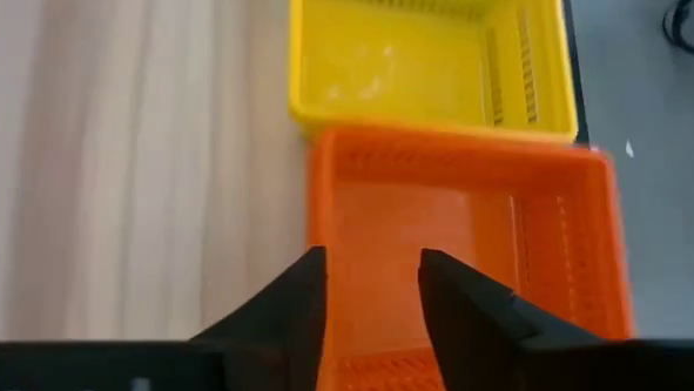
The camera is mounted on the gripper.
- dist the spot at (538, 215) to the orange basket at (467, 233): 4 centimeters
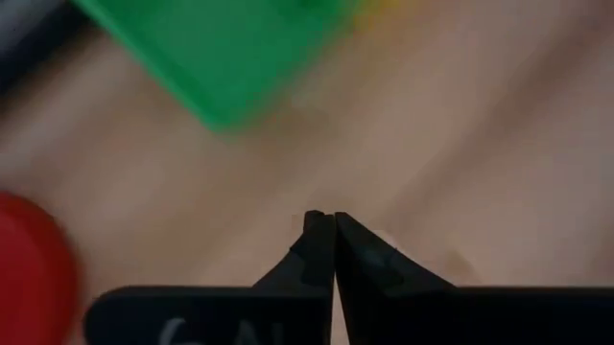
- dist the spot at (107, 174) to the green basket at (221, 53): 12 centimeters
